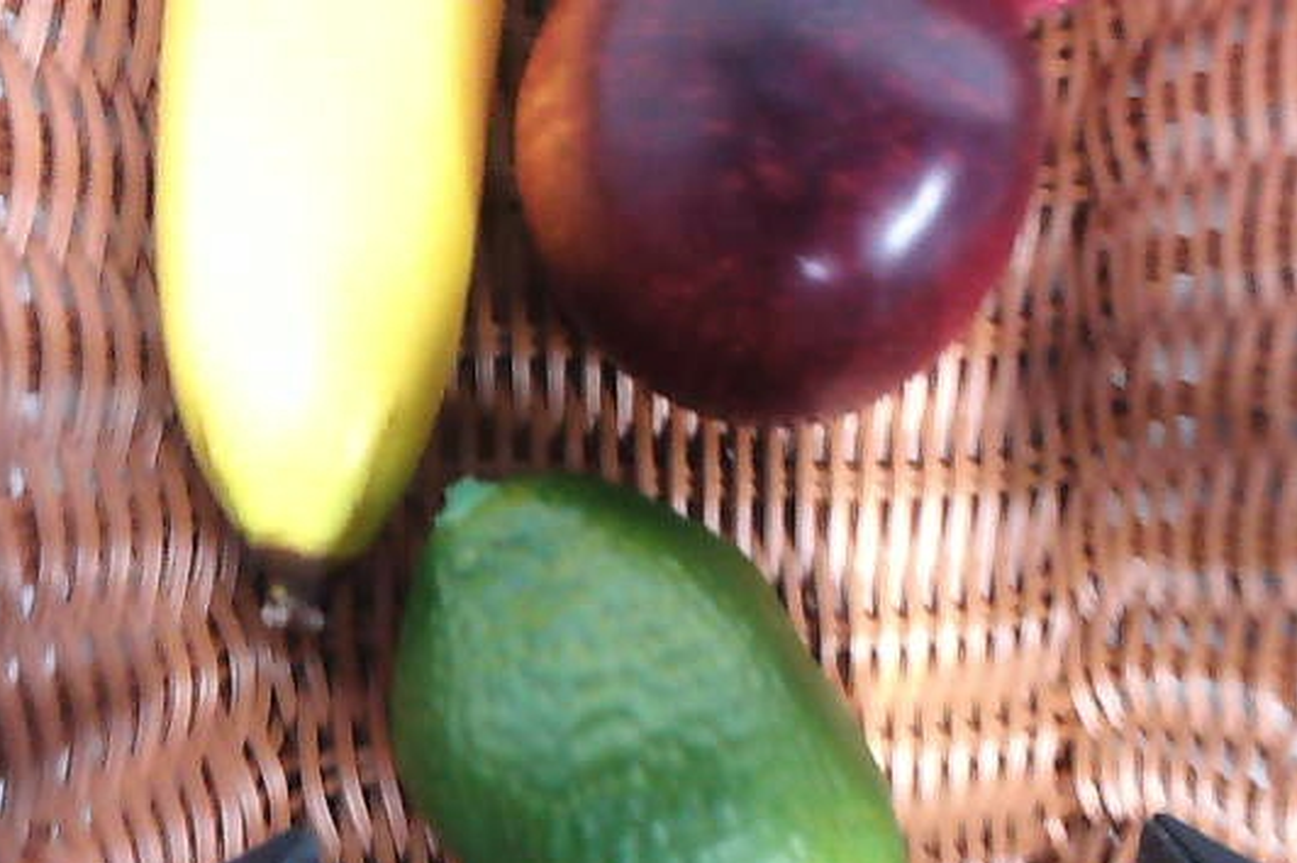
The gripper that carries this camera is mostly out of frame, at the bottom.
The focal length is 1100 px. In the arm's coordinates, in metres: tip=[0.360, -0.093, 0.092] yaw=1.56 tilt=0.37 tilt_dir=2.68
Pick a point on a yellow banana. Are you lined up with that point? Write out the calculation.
Yellow banana: pixel (318, 245)
Where the gripper would land: (736, 840)
Gap right in the picture ≈ -0.048 m
Gap up in the picture ≈ 0.071 m
Picture right, in the arm's axes = (cos(yaw), sin(yaw)) = (cos(1.56), sin(1.56)) = (0.011, 1.000)
Picture up, in the arm's axes = (-sin(yaw), cos(yaw)) = (-1.000, 0.011)
Move = gap right * picture right + gap up * picture up = -0.048 * (0.011, 1.000) + 0.071 * (-1.000, 0.011) = (-0.072, -0.047) m
New position = tip + move = (0.360, -0.093) + (-0.072, -0.047) = (0.288, -0.140) m
Distance to move = sqrt((-0.072)^2 + (-0.047)^2) = 0.086 m
Lined up (within 0.02 m)? 0.086 >= 0.02, so no
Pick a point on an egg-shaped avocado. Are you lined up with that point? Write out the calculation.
Egg-shaped avocado: pixel (644, 769)
Where the gripper would land: (736, 840)
Gap right in the picture ≈ -0.010 m
Gap up in the picture ≈ 0.008 m
Picture right, in the arm's axes = (cos(yaw), sin(yaw)) = (cos(1.56), sin(1.56)) = (0.011, 1.000)
Picture up, in the arm's axes = (-sin(yaw), cos(yaw)) = (-1.000, 0.011)
Move = gap right * picture right + gap up * picture up = -0.010 * (0.011, 1.000) + 0.008 * (-1.000, 0.011) = (-0.008, -0.010) m
New position = tip + move = (0.360, -0.093) + (-0.008, -0.010) = (0.352, -0.103) m
Distance to move = sqrt((-0.008)^2 + (-0.010)^2) = 0.013 m
Lined up (within 0.02 m)? 0.013 < 0.02, so yes
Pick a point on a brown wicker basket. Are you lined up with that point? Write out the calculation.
Brown wicker basket: pixel (1205, 488)
Where the gripper would land: (736, 840)
Gap right in the picture ≈ 0.077 m
Gap up in the picture ≈ 0.043 m
Picture right, in the arm's axes = (cos(yaw), sin(yaw)) = (cos(1.56), sin(1.56)) = (0.011, 1.000)
Picture up, in the arm's axes = (-sin(yaw), cos(yaw)) = (-1.000, 0.011)
Move = gap right * picture right + gap up * picture up = 0.077 * (0.011, 1.000) + 0.043 * (-1.000, 0.011) = (-0.042, 0.077) m
New position = tip + move = (0.360, -0.093) + (-0.042, 0.077) = (0.318, -0.016) m
Distance to move = sqrt((-0.042)^2 + 0.077^2) = 0.088 m
Lined up (within 0.02 m)? 0.088 >= 0.02, so no
